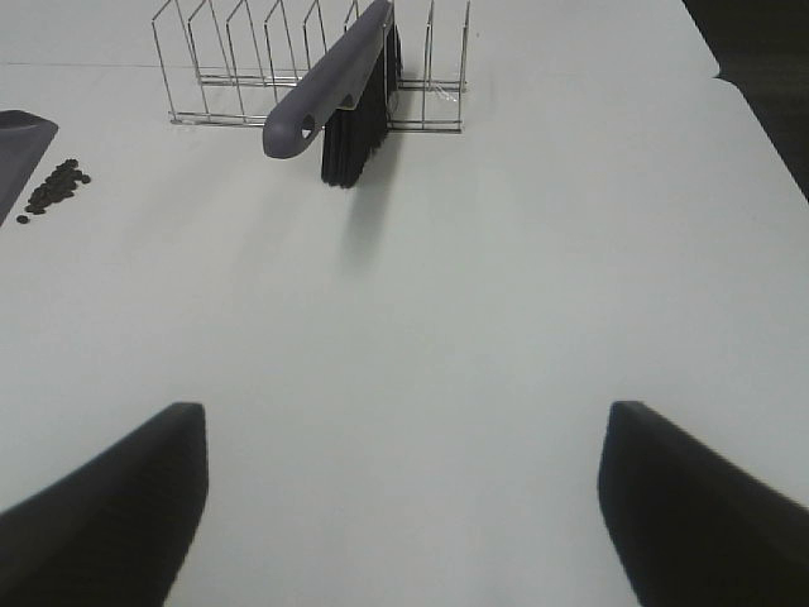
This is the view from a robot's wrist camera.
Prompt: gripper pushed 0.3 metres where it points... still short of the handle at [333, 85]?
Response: yes

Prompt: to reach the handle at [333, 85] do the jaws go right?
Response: no

